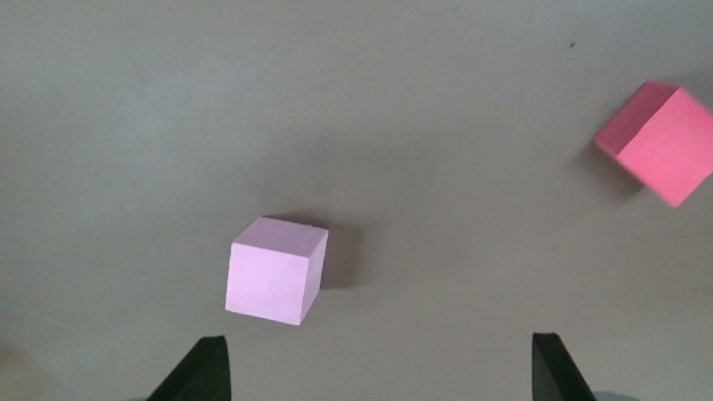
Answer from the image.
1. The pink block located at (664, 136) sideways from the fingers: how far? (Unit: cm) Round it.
right by 18
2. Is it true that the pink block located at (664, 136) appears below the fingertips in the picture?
no
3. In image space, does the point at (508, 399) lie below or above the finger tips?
below
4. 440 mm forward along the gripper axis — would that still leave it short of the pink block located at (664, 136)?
no
